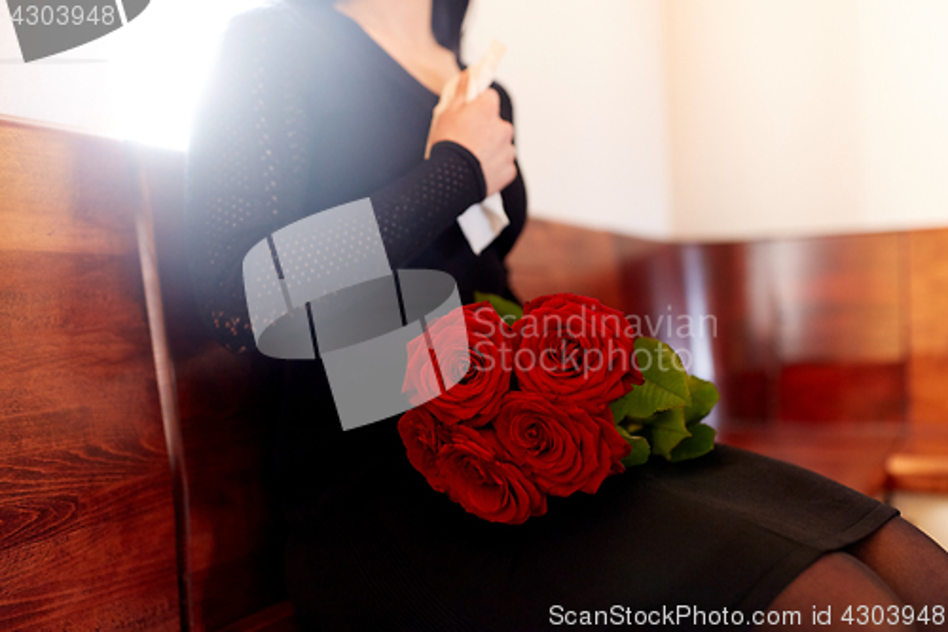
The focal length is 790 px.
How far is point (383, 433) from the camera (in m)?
0.968
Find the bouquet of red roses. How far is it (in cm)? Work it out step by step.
Position in the image: (543, 405)
Endpoints: (402, 416), (713, 393)
Apparent span = sqrt((713 - 402)**2 + (416 - 393)**2) = 312 px
Actual span ~ 30.0 cm
Depth = focal length * actual span / apparent span = 790 * 30.0 / 312 = 76.0 cm
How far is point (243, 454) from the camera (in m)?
1.055
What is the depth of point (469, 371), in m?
0.766
